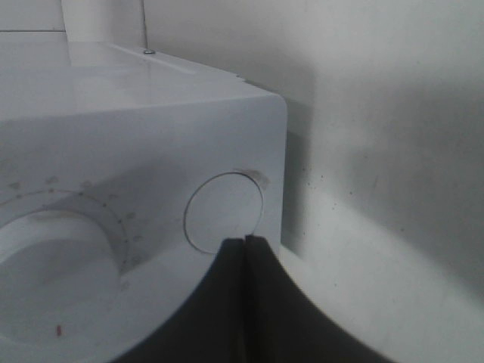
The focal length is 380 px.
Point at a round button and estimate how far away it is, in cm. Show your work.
Pixel: (224, 209)
Endpoints: (185, 230), (259, 190)
Size in pixels = √((259 - 185)² + (230 - 190)²) = 84 px
Real size ≈ 3.6 cm
Depth = focal length × real size / size in pixels = 380 × 3.6 / 84 = 16.3 cm
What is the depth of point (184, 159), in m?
0.14
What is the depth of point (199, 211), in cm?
15.0
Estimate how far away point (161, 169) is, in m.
0.14
